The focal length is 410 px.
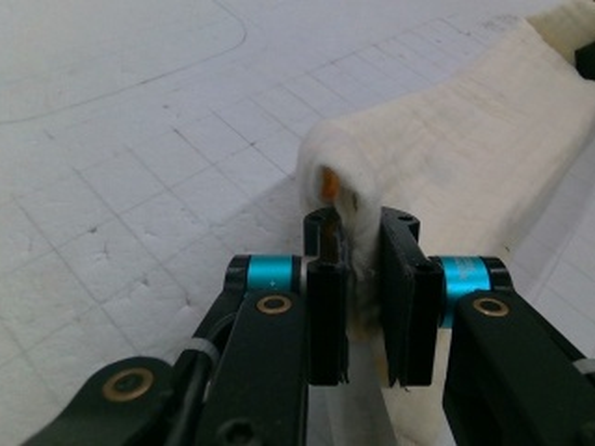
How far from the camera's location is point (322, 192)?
0.391 ft

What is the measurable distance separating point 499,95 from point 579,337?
0.456ft

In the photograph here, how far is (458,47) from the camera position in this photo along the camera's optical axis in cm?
25.8

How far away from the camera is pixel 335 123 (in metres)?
0.172

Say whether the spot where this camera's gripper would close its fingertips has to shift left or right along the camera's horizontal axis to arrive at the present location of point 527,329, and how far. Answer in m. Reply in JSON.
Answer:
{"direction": "right", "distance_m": 0.021}

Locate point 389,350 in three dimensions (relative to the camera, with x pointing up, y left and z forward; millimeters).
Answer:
(-28, -21, 89)

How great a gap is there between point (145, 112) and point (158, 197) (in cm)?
4.7

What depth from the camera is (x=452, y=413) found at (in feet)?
0.236

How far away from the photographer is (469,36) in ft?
0.893

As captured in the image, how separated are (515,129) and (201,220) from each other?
0.545ft

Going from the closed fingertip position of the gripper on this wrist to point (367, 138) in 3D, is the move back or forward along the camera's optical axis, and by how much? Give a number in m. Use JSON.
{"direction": "forward", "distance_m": 0.059}

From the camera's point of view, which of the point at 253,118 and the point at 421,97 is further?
the point at 421,97

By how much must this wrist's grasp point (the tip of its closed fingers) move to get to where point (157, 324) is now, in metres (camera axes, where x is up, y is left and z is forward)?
(-0.021, 0.055, 0.004)

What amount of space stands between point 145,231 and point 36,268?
0.104 ft

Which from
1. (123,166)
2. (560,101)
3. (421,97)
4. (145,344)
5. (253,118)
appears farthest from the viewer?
(560,101)

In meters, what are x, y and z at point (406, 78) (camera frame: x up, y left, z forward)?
(0.080, -0.061, 0.222)

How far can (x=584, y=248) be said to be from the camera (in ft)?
0.541

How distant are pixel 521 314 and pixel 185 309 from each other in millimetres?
90

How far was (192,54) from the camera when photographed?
19.9 cm

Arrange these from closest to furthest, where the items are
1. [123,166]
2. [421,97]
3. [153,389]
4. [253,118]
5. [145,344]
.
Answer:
[153,389], [145,344], [123,166], [253,118], [421,97]

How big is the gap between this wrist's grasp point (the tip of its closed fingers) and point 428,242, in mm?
51

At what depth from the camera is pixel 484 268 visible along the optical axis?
0.080 metres

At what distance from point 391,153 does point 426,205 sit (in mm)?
28

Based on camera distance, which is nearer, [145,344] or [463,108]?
[145,344]

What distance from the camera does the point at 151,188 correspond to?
145 mm

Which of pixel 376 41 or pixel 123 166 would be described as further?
pixel 376 41

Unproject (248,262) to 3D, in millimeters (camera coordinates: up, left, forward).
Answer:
(-8, 10, 86)
